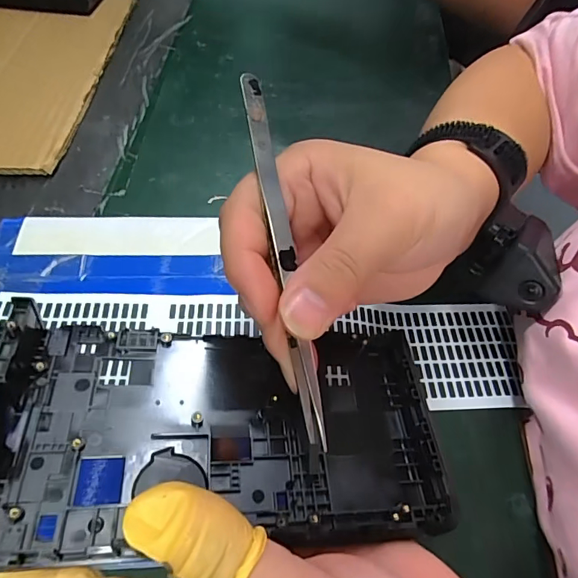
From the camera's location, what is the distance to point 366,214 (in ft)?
0.47

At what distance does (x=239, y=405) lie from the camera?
0.16m

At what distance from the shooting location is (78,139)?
329 mm

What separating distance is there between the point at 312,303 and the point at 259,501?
0.06m

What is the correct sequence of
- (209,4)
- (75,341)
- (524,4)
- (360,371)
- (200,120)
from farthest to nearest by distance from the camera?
(209,4)
(524,4)
(200,120)
(360,371)
(75,341)

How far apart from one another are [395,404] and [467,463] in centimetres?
8.3

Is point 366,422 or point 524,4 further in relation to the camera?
point 524,4

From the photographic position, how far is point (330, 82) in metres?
0.40

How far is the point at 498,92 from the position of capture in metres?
0.28

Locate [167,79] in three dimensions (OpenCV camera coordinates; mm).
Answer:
(-104, -178, 374)

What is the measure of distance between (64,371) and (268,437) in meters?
0.07

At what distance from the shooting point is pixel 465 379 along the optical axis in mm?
247

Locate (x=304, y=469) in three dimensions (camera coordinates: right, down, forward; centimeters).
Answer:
(0.5, 6.0, 14.6)

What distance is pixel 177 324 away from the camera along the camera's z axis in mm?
242

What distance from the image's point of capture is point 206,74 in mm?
387

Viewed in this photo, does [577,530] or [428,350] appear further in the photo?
[428,350]

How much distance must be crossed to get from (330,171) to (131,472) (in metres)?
0.12

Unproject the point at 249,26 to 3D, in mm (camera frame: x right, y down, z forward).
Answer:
(-39, -262, 438)

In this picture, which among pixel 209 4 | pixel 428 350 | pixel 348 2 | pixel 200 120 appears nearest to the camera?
pixel 428 350

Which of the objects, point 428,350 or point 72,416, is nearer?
point 72,416

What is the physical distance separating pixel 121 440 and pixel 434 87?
1.290 ft

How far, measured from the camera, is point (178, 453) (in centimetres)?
14.4

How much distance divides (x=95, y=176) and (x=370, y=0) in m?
0.38
